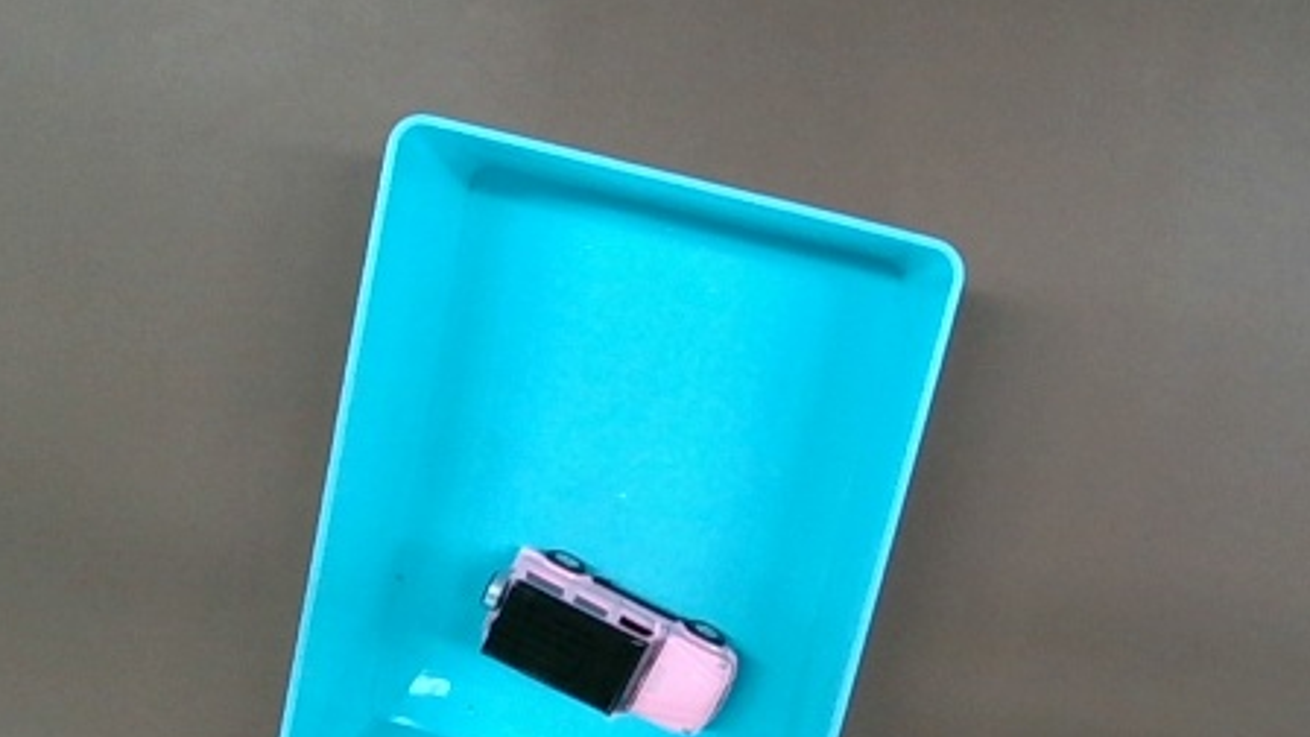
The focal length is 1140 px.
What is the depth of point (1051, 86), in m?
0.542
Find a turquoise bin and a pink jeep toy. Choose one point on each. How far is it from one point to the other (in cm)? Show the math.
Turquoise bin: pixel (656, 372), depth ~ 56.7 cm
Pink jeep toy: pixel (565, 627), depth ~ 53.5 cm
Offset in the image plane ~ 12.9 cm
Depth offset = 56.7 - 53.5 = 3.2 cm
Straight-line distance = sqrt(offset in the image plane**2 + depth offset**2) = sqrt(12.9**2 + 3.2**2) = 13.3 cm
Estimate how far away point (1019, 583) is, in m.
0.582
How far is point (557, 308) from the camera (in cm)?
56.3
